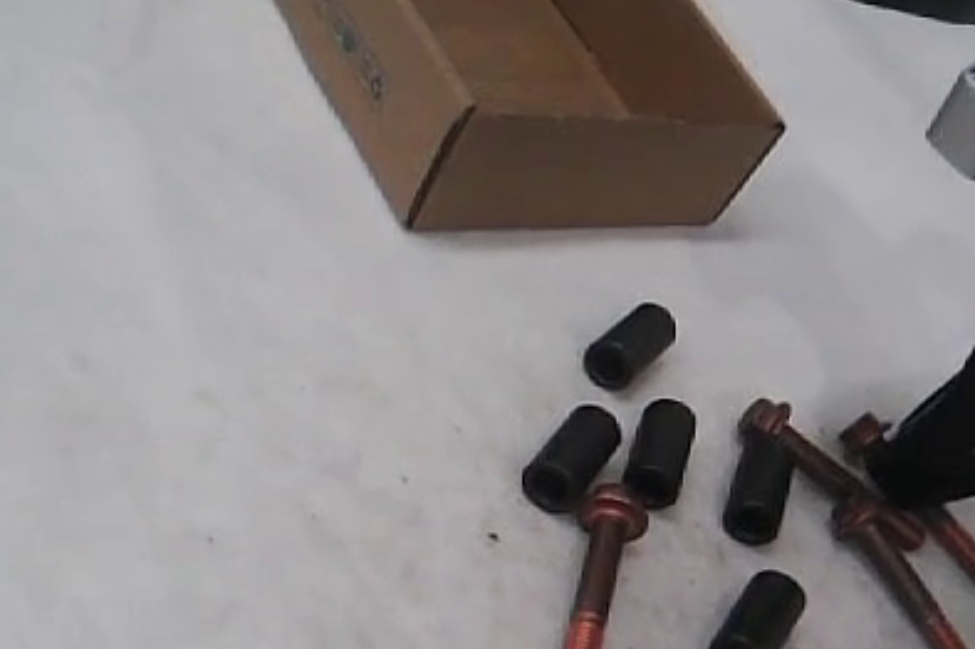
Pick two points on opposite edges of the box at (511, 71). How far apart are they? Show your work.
True size ≈ 16.5 cm
Edge pixels: (310, 71), (746, 71)
Apparent size = 746 - 310 = 436 px
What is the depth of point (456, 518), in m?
0.32
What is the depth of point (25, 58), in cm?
35.4
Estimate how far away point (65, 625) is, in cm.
25.6
